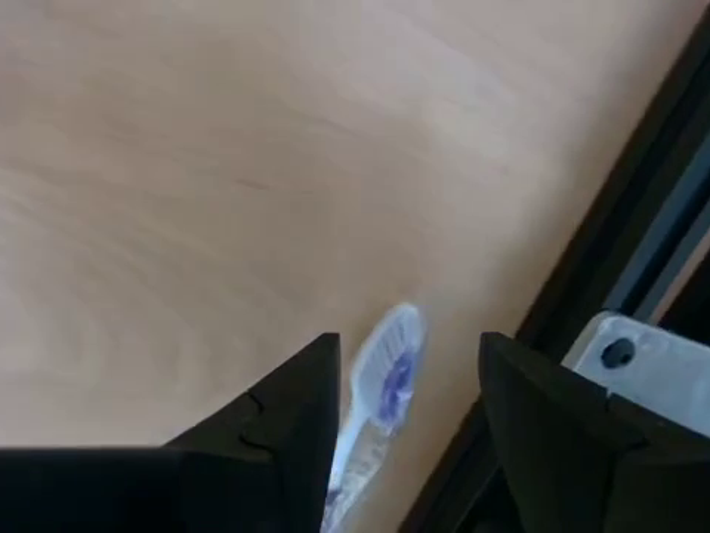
Give me the range from the camera to the spot at (x=43, y=390). I need it in centimeters. Answer in a sentence. -> It's about 11.6 cm away.
In this photo, does the spot at (x=444, y=462) lie less than 7 cm from the point the shot was taken from? Answer yes or no. -> no
Please tell me the depth of the spot at (x=383, y=475) as seen from the camera. I need it in centimeters. Tell me briefly. -> Estimated at 15.9 cm.
Roughly how far is the spot at (x=231, y=353) from the spot at (x=670, y=366) in the actual scene (centimeters)? Tell me briefly. -> Roughly 12.3 cm.
